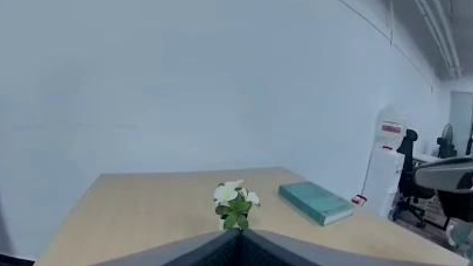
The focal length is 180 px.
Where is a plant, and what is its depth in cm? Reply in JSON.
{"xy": [233, 201], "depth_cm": 36.9}
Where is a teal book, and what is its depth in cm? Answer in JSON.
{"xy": [324, 207], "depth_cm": 52.0}
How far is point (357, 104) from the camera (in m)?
1.313
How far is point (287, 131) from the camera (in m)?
1.076
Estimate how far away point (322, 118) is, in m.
1.173
